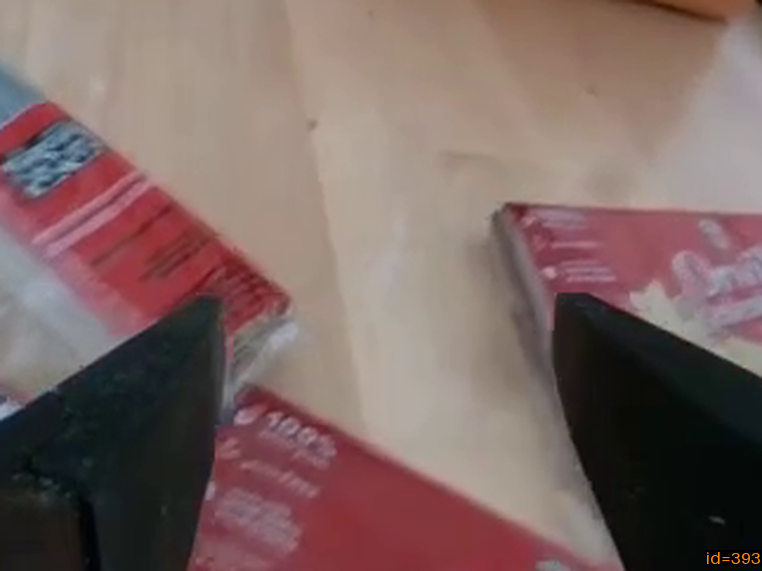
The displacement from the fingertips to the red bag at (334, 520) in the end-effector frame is 0.6 cm left, 5.8 cm down and 2.3 cm forward.
